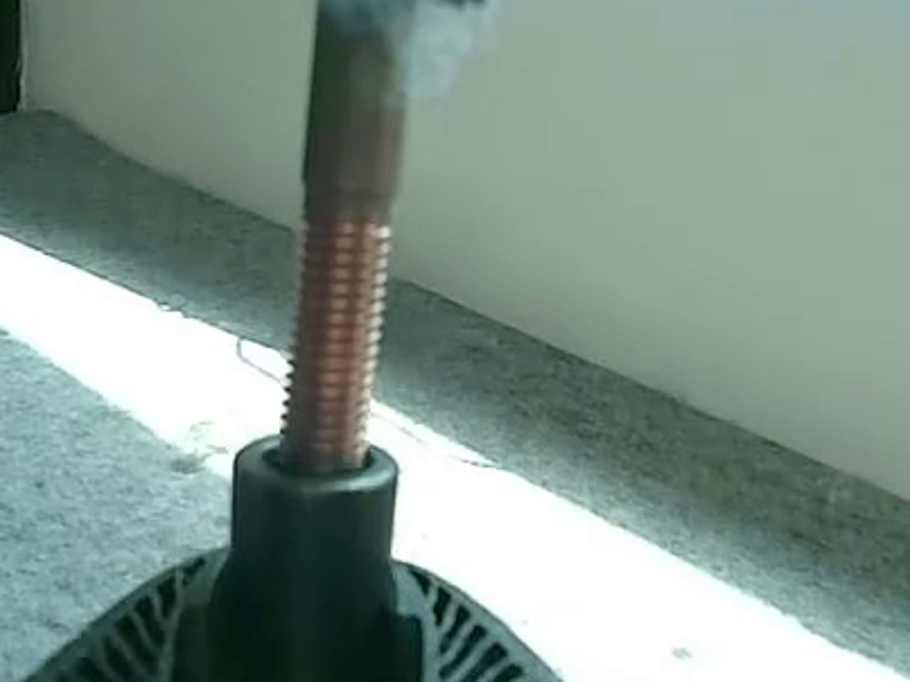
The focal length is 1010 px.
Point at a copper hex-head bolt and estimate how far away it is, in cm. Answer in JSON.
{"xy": [357, 82], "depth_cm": 11.0}
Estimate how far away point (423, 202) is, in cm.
57.0
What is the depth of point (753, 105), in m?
0.447
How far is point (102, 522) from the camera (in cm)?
35.5
